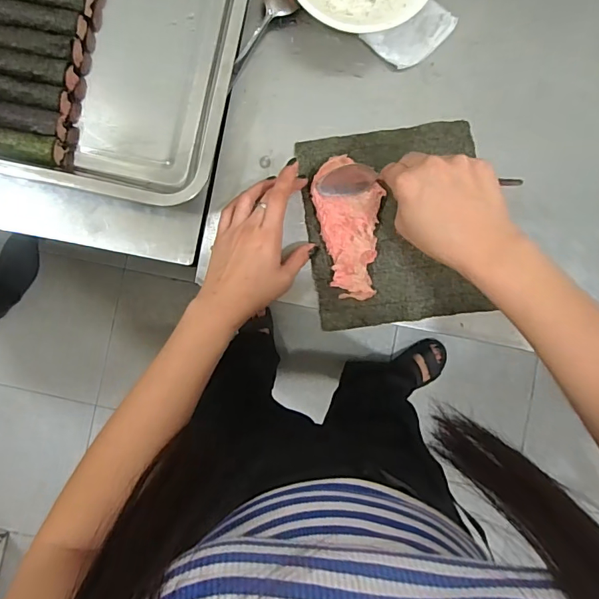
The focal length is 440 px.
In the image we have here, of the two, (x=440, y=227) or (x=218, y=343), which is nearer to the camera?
(x=440, y=227)

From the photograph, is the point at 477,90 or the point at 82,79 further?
the point at 477,90

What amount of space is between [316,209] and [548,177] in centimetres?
24.0

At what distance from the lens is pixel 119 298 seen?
1150 millimetres

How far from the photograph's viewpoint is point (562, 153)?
48.4cm

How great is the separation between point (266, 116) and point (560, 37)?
12.26 inches

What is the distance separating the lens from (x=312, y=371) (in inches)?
51.79

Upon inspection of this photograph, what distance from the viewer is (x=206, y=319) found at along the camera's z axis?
1.231 ft

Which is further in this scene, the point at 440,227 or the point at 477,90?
the point at 477,90

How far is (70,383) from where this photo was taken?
115.7 centimetres

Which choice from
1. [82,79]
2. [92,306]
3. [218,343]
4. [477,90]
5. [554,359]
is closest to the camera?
[554,359]

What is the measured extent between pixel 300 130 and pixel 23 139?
0.912 ft

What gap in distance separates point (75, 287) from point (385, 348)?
2.855 ft

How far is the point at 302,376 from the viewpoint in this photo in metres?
1.289

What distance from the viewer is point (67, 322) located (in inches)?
44.37

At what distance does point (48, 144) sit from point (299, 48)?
0.274m

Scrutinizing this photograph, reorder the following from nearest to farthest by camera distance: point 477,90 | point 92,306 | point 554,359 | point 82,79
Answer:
1. point 554,359
2. point 82,79
3. point 477,90
4. point 92,306

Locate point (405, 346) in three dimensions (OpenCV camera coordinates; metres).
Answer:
(0.272, 0.117, 1.287)

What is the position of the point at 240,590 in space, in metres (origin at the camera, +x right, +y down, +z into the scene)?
(-0.024, 0.106, 0.175)

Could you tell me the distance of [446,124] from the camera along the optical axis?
0.459 meters

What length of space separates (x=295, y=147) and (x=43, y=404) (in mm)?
1107

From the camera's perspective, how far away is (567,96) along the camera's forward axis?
18.84 inches

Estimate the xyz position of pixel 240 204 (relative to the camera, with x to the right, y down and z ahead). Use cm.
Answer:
(-5.9, -9.3, 40.8)
